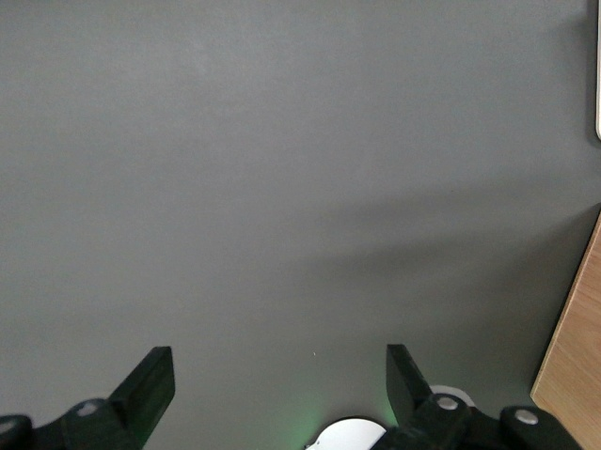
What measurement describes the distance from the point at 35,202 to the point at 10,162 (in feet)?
0.207

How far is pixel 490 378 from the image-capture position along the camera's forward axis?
0.627m

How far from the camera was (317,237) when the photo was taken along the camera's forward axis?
1.826 ft

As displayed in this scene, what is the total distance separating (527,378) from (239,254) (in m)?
0.542

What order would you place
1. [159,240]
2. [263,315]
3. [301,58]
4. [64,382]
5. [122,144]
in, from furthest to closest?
[64,382]
[263,315]
[159,240]
[122,144]
[301,58]

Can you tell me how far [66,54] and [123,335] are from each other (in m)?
0.432

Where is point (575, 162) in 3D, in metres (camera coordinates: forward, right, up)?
(0.517, 0.394, 0.089)

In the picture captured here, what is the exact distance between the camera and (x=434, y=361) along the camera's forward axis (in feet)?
2.029

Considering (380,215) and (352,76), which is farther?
(380,215)

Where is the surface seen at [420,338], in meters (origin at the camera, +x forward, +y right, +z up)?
(0.606, 0.202, -0.191)

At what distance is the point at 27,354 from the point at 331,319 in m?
0.525

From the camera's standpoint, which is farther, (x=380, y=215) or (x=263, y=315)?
(x=263, y=315)

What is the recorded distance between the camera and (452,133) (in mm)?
509

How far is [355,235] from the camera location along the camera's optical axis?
0.554 metres

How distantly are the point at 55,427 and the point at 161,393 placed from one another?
39 mm

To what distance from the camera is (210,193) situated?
53.8cm

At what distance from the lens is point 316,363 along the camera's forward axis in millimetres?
623

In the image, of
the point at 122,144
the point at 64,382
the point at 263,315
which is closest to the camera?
the point at 122,144

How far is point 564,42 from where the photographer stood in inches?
18.70

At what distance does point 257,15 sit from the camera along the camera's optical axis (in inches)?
18.50

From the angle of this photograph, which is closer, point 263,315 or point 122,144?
point 122,144

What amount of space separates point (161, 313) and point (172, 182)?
0.221 metres

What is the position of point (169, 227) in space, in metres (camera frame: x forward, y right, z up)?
(0.554, -0.198, -0.005)
